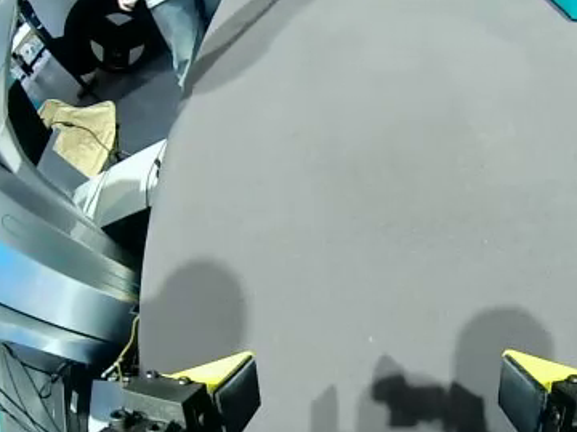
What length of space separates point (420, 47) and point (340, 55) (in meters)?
0.106

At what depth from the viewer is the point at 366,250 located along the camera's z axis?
27.5cm

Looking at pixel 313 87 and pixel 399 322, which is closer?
pixel 399 322

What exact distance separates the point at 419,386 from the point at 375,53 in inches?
15.01

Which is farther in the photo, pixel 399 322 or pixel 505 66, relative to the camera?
pixel 505 66

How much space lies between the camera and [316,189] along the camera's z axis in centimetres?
32.5

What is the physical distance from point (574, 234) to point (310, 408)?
0.848 ft

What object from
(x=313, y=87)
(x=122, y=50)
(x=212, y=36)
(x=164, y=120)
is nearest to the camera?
(x=313, y=87)

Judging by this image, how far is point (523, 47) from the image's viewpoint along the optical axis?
0.309 meters

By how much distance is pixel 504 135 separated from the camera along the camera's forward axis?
0.268 m

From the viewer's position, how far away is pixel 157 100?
207.0cm

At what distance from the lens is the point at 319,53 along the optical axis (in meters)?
0.434

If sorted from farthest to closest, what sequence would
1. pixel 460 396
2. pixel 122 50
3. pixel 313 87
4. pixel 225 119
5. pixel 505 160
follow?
1. pixel 122 50
2. pixel 225 119
3. pixel 313 87
4. pixel 505 160
5. pixel 460 396

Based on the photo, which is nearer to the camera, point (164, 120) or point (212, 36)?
point (212, 36)

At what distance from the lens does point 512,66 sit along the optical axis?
0.302m

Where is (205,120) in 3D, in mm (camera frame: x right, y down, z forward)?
(-121, -132, 460)

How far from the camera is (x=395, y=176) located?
29.6 cm

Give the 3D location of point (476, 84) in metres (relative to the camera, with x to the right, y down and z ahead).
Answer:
(0.195, -0.150, 0.309)

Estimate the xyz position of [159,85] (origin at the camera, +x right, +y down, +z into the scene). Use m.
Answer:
(-0.958, -0.905, 2.170)

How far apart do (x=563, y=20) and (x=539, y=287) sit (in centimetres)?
41.2

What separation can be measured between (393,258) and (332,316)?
6.8 centimetres

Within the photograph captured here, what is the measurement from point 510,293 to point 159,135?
194.3cm

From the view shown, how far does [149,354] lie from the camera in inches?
12.70
